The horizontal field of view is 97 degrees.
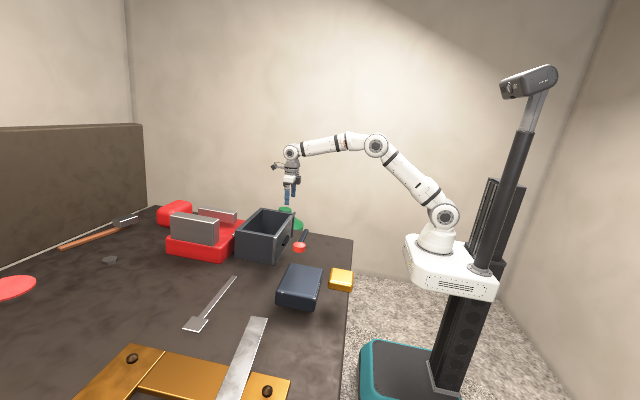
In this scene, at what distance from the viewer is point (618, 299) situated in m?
1.546

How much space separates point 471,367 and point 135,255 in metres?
2.074

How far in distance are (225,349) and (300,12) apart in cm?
237.5

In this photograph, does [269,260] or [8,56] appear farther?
[8,56]

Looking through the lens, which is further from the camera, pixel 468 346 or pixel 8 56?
pixel 8 56

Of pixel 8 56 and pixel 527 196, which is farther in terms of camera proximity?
pixel 527 196

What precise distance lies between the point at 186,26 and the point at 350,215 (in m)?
2.141

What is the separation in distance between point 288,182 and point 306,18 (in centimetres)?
165.0

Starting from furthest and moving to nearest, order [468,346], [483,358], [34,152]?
1. [483,358]
2. [468,346]
3. [34,152]

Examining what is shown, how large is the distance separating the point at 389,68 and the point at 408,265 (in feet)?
5.562

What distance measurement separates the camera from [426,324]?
2207mm

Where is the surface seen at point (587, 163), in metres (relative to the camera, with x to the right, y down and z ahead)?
(1.796, -0.245, 1.903)

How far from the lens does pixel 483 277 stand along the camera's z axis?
1.041 meters

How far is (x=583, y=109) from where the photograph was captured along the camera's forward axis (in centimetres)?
201.5

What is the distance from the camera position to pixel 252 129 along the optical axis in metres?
2.540

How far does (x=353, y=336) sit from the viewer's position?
1.994m

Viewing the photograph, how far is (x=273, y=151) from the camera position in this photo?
2568 millimetres

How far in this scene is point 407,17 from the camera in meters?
2.123

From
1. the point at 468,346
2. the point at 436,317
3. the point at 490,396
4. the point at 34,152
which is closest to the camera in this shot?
the point at 34,152

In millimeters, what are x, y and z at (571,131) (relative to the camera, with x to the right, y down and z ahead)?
(1860, -507, 2096)

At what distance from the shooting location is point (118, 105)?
8.223ft

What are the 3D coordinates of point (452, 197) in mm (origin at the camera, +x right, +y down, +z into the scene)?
(1144, -22, 2448)

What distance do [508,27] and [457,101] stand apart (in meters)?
0.577
